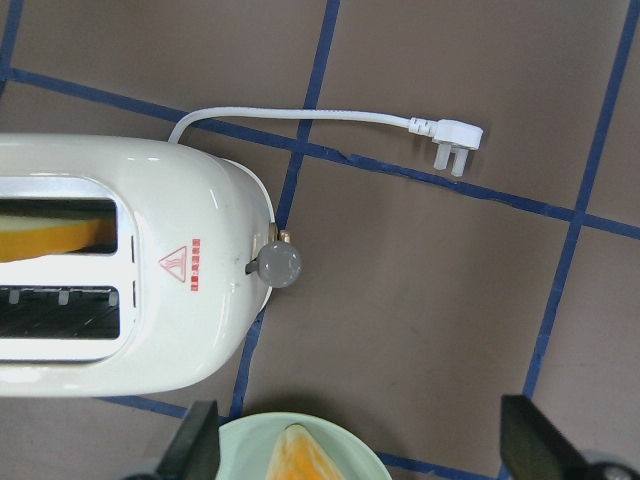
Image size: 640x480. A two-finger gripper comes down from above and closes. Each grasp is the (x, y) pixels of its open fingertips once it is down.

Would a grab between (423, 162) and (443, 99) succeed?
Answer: Yes

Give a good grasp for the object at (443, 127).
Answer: [[433, 165], [446, 105]]

